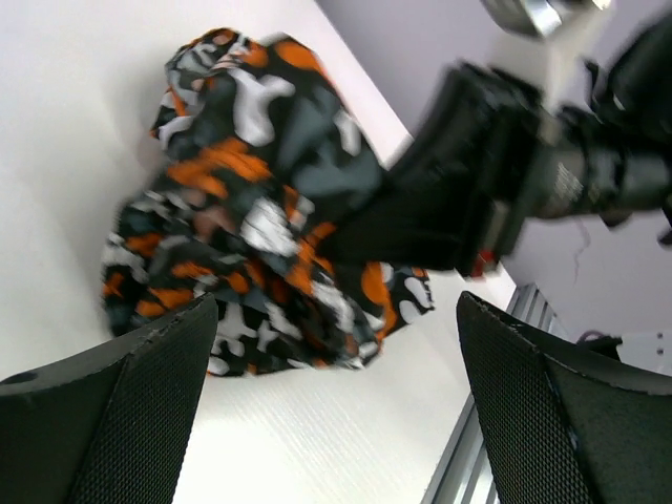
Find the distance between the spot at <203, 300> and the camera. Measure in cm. 14.2
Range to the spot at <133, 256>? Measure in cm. 24.6
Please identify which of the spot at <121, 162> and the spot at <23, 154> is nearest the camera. spot at <23, 154>
